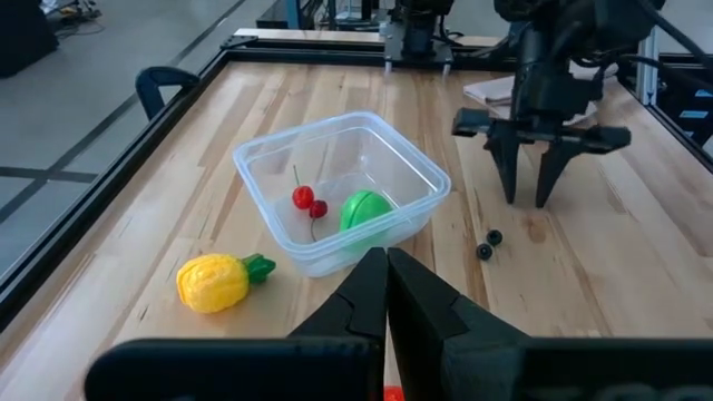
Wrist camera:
Compared with the green ball at (368, 205), is the yellow fruit at (216, 276) on the right or the left in the picture?
=> left
In the picture, does the tiny red cherry at (303, 195) sit to the left or to the right of the jaws of the gripper?
=> left
Should the green ball at (368, 205) go down or up in the frame in order to reach the yellow fruit at (216, 276)?
=> down
Direction in the image for moving the yellow fruit at (216, 276) to the tiny red cherry at (303, 195)? Answer up or down.
=> up
